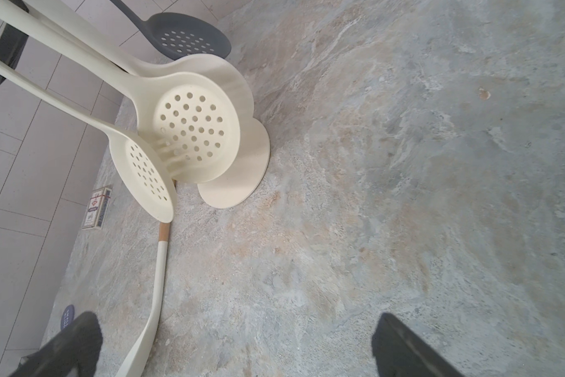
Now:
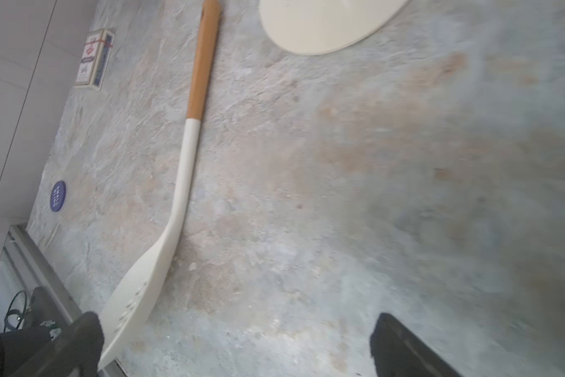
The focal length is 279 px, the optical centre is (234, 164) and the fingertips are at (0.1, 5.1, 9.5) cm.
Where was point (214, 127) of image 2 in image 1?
[176, 244]
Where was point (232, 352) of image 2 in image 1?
out of view
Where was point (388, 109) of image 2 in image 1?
[255, 221]
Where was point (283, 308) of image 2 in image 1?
[219, 350]
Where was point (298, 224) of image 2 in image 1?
[222, 294]
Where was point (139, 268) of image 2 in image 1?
[131, 353]
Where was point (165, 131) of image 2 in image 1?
[146, 251]
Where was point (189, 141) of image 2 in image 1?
[160, 255]
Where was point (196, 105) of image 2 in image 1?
[164, 231]
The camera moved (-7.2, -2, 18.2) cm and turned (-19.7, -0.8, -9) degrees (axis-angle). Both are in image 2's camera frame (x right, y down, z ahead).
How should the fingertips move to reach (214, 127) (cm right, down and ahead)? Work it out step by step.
Match in image 1: (176, 244)
Lens distortion: small
Corrected for the turn = (176, 244) rotated by (19.7, 0.8, 9) degrees = (178, 137)
Shift in x = 178 - 214 = -36 px
Pixels from centre = 178 - 234 = -56 px
Depth = (focal length × move right - pixels from centre × move ahead) / shift = (279 × (-7.2) - (-56) × 18.2) / (-36) = (-2008.8 - (-1019.2)) / (-36) = -989.6 / (-36) = 27.5 cm
Right of the camera ≈ -2.0 cm
Down from the camera ≈ -3.3 cm
Offset = (right, down, depth) - fingertips = (-2.0, -3.3, 27.5) - (0.1, 5.1, 9.5) = (-2.1, -8.4, 18.0) cm
Between the fingers? no
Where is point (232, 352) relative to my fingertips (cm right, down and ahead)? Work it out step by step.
Match in image 1: out of view, so can't triangulate
Estimated depth ≈ 22.2 cm
Right of the camera ≈ -0.1 cm
Down from the camera ≈ 13.9 cm
Offset = (right, down, depth) - fingertips = (-0.1, 13.9, 22.2) - (0.1, 5.1, 9.5) = (-0.2, 8.8, 12.7) cm
Between the fingers? no
